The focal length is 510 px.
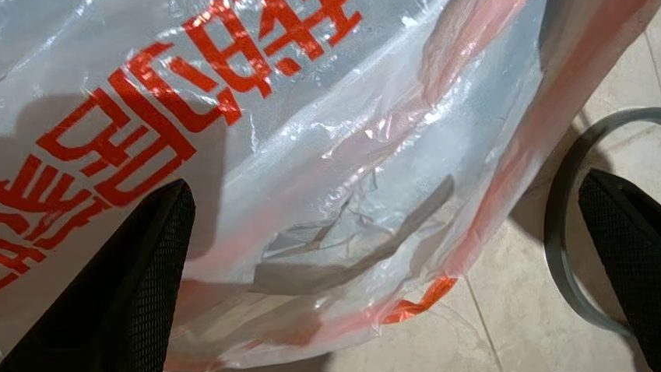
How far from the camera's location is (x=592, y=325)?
547 millimetres

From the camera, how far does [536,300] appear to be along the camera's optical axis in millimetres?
527

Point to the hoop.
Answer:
(553, 223)

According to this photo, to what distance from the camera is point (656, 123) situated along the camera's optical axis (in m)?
0.56

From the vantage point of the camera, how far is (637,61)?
552 millimetres

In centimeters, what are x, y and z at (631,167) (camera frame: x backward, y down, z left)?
(-55.5, -2.0, -33.5)

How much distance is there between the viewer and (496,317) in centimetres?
51.5

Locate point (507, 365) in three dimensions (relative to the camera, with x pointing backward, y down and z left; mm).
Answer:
(-520, 190, -186)

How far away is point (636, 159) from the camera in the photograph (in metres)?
0.56

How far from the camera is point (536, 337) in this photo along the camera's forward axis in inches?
20.81

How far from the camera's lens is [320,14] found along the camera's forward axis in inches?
5.94

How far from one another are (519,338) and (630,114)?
0.27 meters
